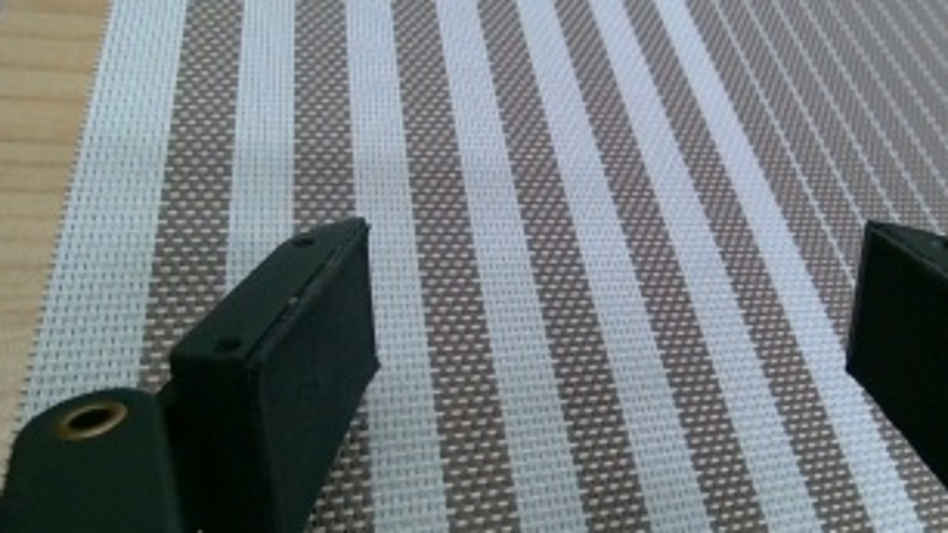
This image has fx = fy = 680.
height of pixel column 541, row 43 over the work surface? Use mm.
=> ~0 millimeters
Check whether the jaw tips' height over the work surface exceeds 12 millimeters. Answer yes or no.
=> Yes
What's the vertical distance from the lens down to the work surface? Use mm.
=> ~113 millimeters
